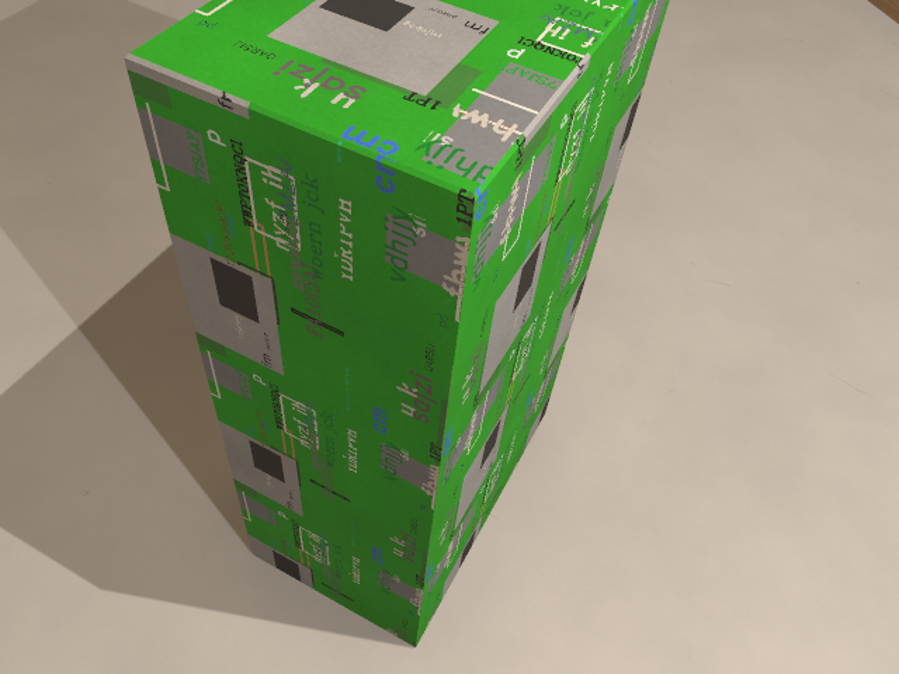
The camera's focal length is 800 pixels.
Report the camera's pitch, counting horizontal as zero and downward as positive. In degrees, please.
About 50°.
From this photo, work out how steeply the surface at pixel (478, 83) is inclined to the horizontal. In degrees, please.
About 0°.
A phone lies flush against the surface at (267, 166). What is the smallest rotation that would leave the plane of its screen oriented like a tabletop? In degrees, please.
About 90°.
